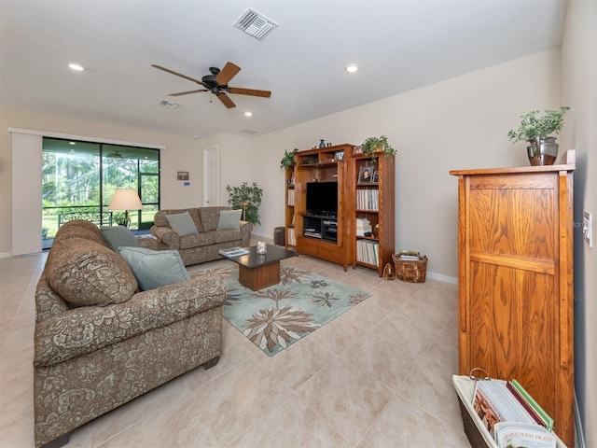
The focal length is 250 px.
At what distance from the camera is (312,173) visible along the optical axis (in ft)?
15.1

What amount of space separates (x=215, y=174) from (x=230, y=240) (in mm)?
2718

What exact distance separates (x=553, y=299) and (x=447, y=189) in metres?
2.33

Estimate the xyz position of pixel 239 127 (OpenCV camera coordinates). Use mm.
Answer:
(-1310, -2135, 5539)

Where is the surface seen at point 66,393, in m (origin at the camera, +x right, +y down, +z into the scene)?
(-1.07, 0.78, 1.16)

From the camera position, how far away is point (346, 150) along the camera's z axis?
12.4 feet

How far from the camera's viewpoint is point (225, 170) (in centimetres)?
614

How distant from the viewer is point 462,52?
2.63m

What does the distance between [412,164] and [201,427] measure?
3.65 m

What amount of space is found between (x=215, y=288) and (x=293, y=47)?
2.44 metres

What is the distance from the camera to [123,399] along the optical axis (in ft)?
4.38

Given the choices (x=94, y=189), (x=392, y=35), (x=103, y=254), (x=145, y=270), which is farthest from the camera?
(x=94, y=189)

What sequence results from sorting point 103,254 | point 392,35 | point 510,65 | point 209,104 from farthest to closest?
1. point 209,104
2. point 510,65
3. point 392,35
4. point 103,254

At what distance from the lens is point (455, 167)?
3.17 meters

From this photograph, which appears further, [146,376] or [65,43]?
[65,43]

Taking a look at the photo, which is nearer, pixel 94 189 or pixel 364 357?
pixel 364 357

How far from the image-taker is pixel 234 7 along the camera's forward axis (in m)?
2.01

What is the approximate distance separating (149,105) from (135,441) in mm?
4635

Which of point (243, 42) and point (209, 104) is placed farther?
point (209, 104)

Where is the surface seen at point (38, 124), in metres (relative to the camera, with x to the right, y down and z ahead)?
(-4.85, -1.85, 4.67)

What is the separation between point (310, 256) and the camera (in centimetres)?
458

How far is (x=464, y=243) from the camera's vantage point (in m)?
1.39

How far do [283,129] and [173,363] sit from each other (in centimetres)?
510
